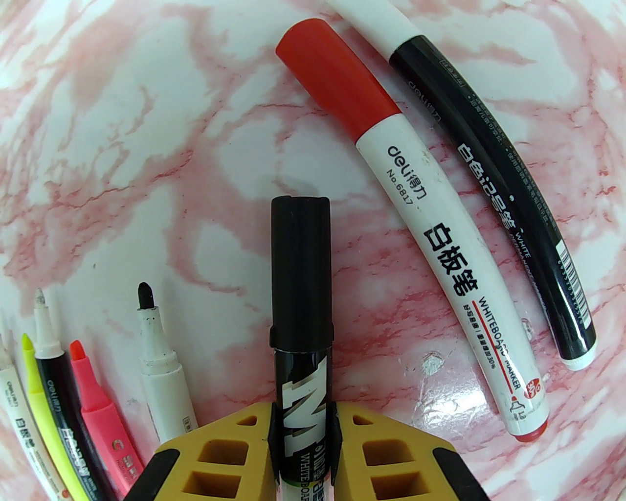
<question>What would a ruler say the black cap near <301, 219> is, lengthwise? Reply in plain English.</question>
<answer>around 0.037 metres</answer>
<question>How far is the white cap near <377, 19> from me, looking through this camera? Reply in plain English.</question>
<answer>Approximately 0.074 metres.</answer>
<question>how wide the black cap near <301, 219> is? Reply in plain English.</question>
<answer>0.014 metres</answer>
